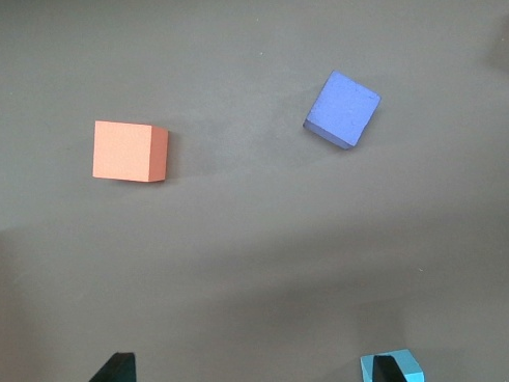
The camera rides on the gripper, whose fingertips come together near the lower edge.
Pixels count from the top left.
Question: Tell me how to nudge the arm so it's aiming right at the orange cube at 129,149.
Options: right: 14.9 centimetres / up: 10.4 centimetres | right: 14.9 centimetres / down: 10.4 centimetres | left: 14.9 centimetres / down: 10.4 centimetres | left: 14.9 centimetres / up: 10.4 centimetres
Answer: left: 14.9 centimetres / up: 10.4 centimetres

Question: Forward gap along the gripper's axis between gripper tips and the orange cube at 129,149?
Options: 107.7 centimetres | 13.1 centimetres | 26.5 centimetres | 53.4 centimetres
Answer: 26.5 centimetres

